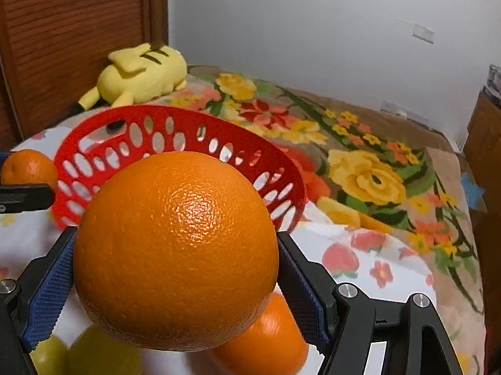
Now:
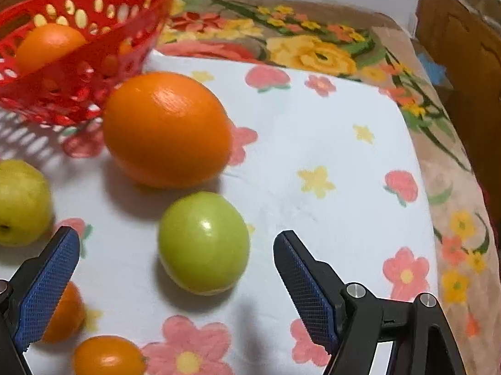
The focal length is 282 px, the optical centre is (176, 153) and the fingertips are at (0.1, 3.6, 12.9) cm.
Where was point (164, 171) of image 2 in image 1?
[241, 371]
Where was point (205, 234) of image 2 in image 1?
out of view
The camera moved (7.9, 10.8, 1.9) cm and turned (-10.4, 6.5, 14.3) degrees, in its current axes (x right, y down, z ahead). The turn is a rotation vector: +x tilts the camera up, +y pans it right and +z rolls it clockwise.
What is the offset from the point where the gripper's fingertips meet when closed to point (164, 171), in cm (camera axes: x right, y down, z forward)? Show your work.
Match in image 1: (241, 371)
Lens distortion: too large to triangulate
Estimated depth ≈ 16.7 cm
Right of the camera = (x - centre x) * depth / focal length = (164 - 176) * 16.7 / 282 = -0.7 cm
Down from the camera = (y - centre y) * depth / focal length = (171 - 153) * 16.7 / 282 = 1.1 cm
From the fingertips = (right, down, depth) - fingertips = (-0.7, 1.1, 16.7) - (0.1, 3.6, 12.9) = (-0.8, -2.5, 3.8) cm
If I closed now, would that point be between the fingertips? no
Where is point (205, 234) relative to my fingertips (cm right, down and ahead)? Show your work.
Match in image 1: out of view, so can't triangulate
Estimated depth ≈ 12.9 cm
Right of the camera = (x - centre x) * depth / focal length = (205 - 176) * 12.9 / 282 = 1.3 cm
Down from the camera = (y - centre y) * depth / focal length = (234 - 153) * 12.9 / 282 = 3.7 cm
From the fingertips = (right, down, depth) - fingertips = (1.3, 3.7, 12.9) - (0.1, 3.6, 12.9) = (1.2, 0.1, 0.0) cm
If I closed now, would that point be between the fingertips? yes
